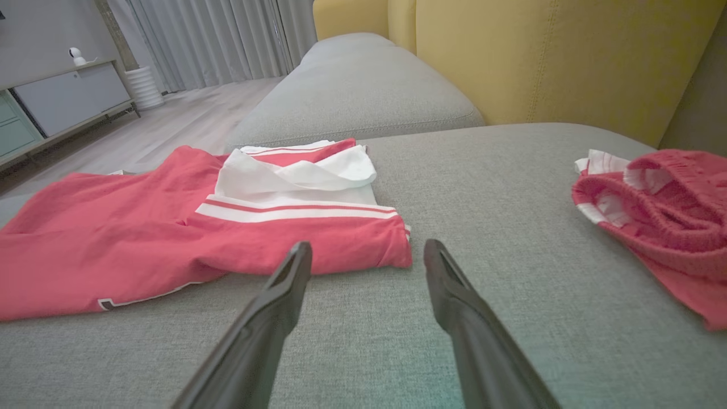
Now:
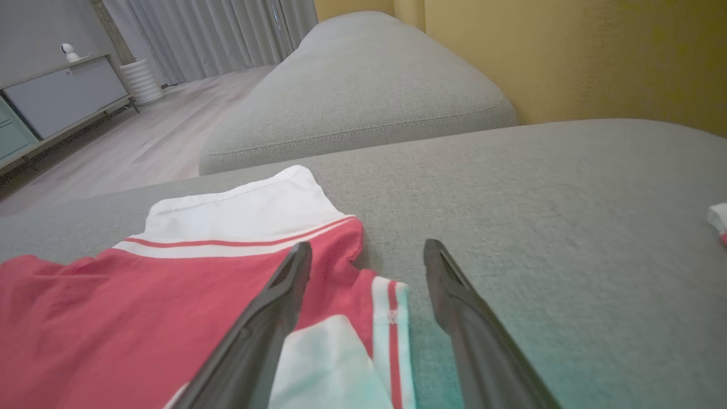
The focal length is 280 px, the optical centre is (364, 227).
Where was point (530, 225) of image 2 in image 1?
[469, 173]
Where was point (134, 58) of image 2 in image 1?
[137, 64]
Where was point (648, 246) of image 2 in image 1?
[534, 181]
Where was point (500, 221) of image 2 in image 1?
[452, 171]
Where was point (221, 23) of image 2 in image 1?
[224, 36]
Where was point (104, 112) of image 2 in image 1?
[106, 115]
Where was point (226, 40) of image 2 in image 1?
[228, 52]
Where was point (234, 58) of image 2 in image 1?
[234, 70]
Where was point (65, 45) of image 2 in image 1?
[73, 49]
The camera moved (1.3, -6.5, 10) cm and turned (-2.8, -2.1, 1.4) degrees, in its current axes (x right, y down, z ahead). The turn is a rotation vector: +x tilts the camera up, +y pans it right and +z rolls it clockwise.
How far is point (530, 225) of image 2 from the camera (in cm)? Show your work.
Same point in image 1: (469, 173)
Lens distortion: small
Corrected for the turn = (469, 173) rotated by (2.8, 2.1, -1.4) degrees = (481, 155)
Shift in y = 155 - 225 = -70 px
Pixels from centre = 155 - 227 = -72 px
Depth = (focal length × move down - pixels from centre × move ahead) / shift = (280 × (-6.5) - (-72) × 10) / (-70) = (-1820 - (-720)) / (-70) = -1100 / (-70) = 15.7 cm
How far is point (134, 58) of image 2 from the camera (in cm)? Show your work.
Same point in image 1: (137, 64)
Lens distortion: too large to triangulate
Estimated depth ≈ 257.5 cm
